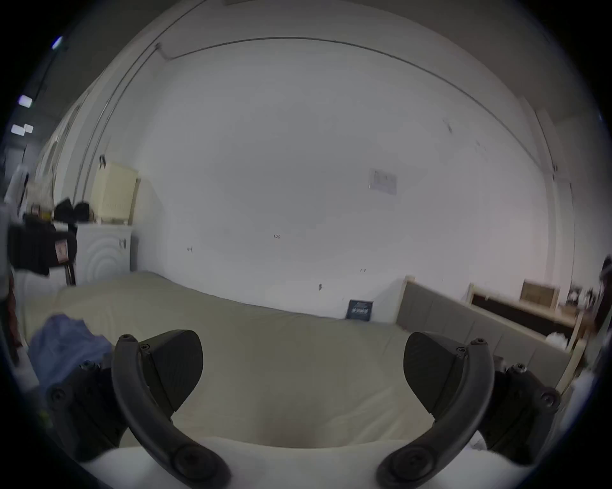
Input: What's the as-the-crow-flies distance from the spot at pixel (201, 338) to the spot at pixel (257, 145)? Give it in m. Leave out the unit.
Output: 1.217
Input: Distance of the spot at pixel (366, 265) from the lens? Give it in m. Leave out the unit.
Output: 1.168
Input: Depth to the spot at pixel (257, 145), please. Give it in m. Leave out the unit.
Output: 1.134
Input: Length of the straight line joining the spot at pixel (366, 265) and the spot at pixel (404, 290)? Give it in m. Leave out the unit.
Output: 0.331
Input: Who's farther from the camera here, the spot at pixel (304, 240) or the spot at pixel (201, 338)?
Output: spot at pixel (304, 240)
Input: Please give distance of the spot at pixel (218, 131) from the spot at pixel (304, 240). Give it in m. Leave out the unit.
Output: 1.099
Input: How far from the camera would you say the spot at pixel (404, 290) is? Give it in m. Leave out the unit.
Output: 1.118
